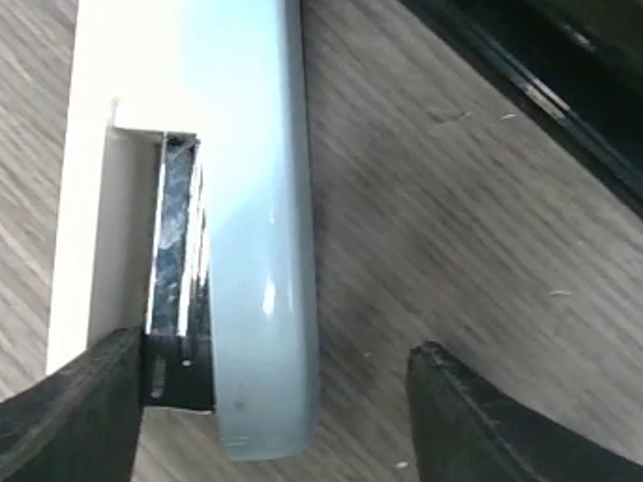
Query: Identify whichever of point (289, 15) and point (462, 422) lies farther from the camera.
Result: point (289, 15)
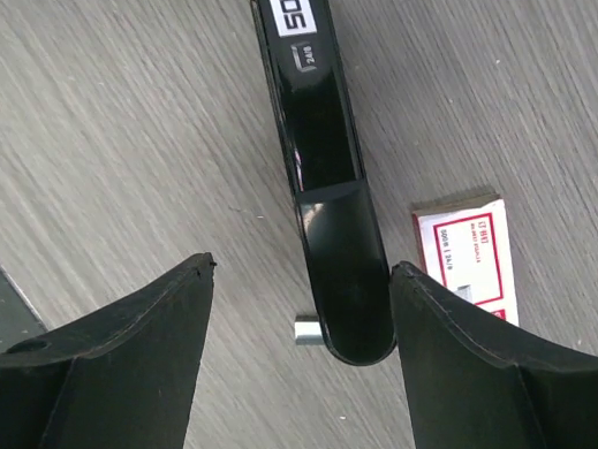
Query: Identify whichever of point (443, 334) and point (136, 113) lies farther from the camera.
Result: point (136, 113)
